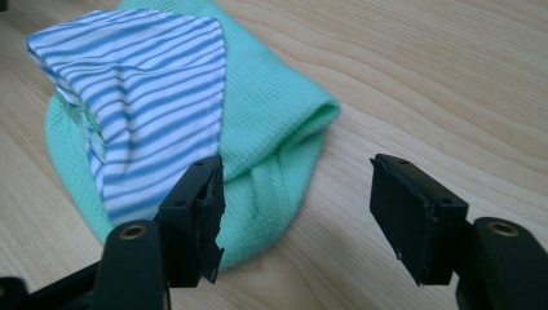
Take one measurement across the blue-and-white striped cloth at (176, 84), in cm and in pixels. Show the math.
Actual size: about 8.1 cm
Endpoints: (84, 129), (226, 61)
Size in the image = sqrt((226 - 84)^2 + (129 - 61)^2) = 157 px
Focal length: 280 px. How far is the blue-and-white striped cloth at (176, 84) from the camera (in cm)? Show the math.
Depth = focal length * actual size / size in the image = 280 * 8.1 / 157 = 14.4 cm
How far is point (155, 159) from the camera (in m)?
0.13
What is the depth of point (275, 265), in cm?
12.5
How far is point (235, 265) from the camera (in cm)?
12.6
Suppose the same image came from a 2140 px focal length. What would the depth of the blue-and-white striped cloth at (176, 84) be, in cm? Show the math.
Depth = focal length * actual size / size in the image = 2140 * 8.1 / 157 = 110.4 cm
